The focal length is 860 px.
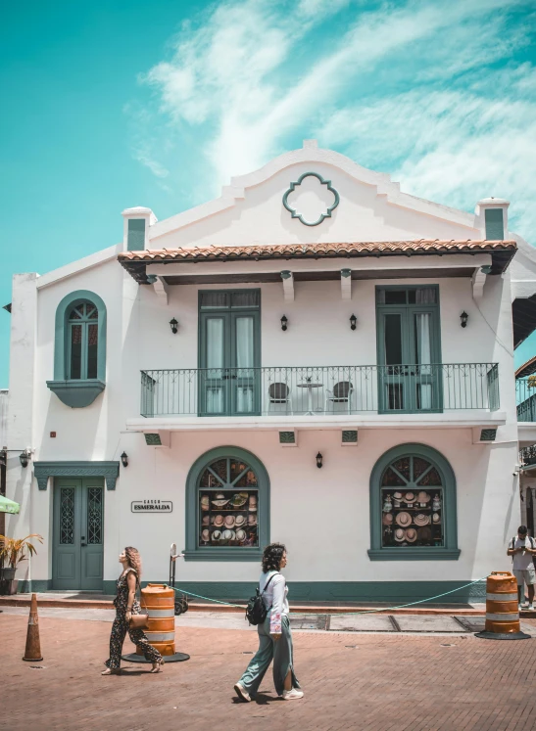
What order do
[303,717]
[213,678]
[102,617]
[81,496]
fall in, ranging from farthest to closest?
[81,496], [102,617], [213,678], [303,717]

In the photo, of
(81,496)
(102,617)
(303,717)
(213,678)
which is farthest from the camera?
(81,496)

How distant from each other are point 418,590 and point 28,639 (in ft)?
26.2

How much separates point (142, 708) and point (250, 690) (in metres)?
1.14

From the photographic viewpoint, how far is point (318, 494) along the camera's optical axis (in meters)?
16.8

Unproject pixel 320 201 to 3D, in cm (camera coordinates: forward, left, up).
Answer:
(1762, -109, 338)

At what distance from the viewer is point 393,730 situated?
798 cm

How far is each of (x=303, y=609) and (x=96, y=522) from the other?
484 cm

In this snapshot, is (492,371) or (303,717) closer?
(303,717)

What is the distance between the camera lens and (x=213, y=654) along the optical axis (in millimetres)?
11914

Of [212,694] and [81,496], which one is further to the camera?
[81,496]

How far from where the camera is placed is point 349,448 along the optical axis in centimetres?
1689

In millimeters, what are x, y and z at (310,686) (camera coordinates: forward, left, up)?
(9867, -484, -3693)

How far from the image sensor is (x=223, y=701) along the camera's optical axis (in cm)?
914

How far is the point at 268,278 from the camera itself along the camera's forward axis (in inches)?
675

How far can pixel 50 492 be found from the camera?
58.1 feet

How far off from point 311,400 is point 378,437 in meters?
1.52

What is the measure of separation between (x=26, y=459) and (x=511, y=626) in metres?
9.99

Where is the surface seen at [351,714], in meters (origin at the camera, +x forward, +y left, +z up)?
(8.57, -0.83, -3.49)

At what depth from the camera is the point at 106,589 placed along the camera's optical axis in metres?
17.1

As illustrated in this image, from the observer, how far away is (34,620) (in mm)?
11117

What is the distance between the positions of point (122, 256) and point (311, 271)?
11.9 ft

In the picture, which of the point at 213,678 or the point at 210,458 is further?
the point at 210,458
